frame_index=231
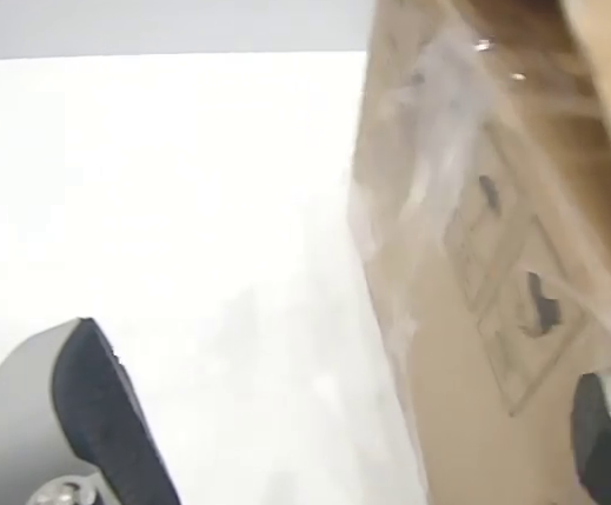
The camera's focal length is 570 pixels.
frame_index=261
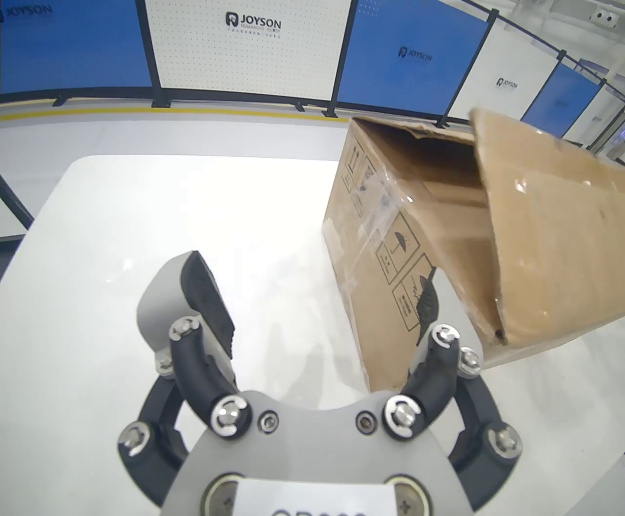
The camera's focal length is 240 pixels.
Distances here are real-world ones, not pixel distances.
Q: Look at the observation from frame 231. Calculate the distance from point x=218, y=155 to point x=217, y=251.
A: The distance of point x=218, y=155 from point x=217, y=251 is about 86 millimetres.
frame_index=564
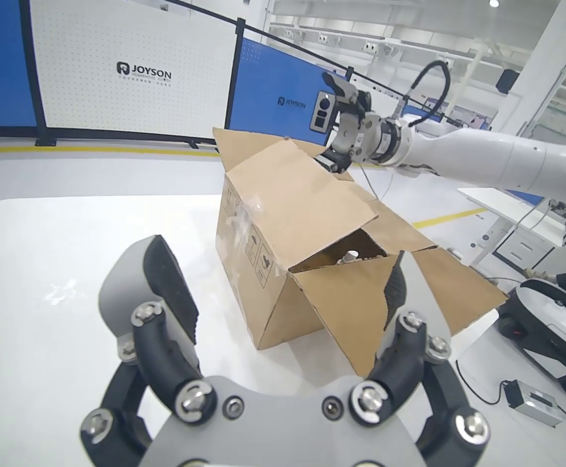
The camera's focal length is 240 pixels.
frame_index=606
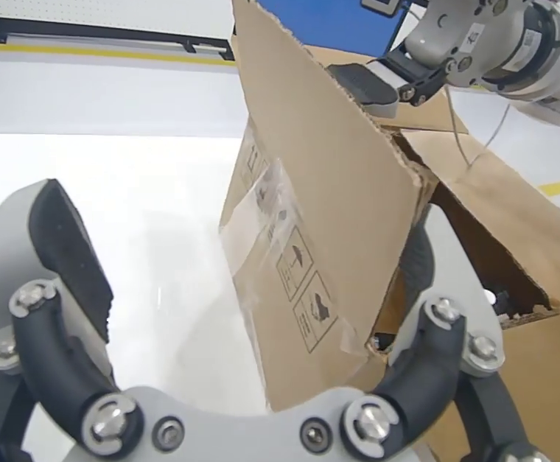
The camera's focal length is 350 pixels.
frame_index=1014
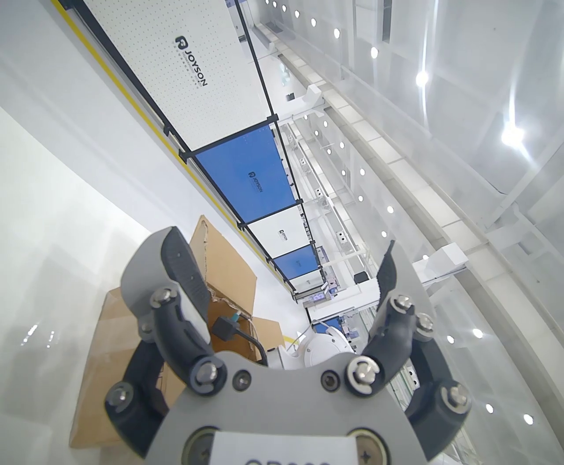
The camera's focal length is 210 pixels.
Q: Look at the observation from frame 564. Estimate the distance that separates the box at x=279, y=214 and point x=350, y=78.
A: The box at x=279, y=214 and point x=350, y=78 are 3290 millimetres apart.
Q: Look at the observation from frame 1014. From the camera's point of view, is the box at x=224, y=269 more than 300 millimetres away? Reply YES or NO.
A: YES
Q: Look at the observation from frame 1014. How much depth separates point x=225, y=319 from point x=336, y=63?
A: Seen from the camera, point x=336, y=63 lies further off than point x=225, y=319 by about 9063 millimetres.
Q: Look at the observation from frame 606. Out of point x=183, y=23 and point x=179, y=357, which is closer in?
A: Between point x=179, y=357 and point x=183, y=23, the nearer to the camera turns out to be point x=179, y=357.
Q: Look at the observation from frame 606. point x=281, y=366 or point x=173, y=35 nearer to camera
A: Point x=281, y=366 and point x=173, y=35 differ in depth, and the closer of them is point x=281, y=366.
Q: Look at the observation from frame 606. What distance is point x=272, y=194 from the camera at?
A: The range from the camera to point x=272, y=194 is 275 millimetres.
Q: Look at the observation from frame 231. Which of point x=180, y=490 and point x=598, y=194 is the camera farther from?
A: Of the pair point x=180, y=490 and point x=598, y=194, the one farther out is point x=180, y=490.
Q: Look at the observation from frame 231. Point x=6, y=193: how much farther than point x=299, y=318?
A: Relative to the camera, point x=6, y=193 is deeper than point x=299, y=318 by 54 millimetres.
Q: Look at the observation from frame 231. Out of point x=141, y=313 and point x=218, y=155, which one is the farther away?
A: From the camera's viewpoint, the farther of point x=141, y=313 and point x=218, y=155 is point x=218, y=155.
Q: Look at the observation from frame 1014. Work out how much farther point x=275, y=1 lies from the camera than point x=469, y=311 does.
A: The distance from the camera to point x=275, y=1 exceeds that to point x=469, y=311 by 3030 millimetres.
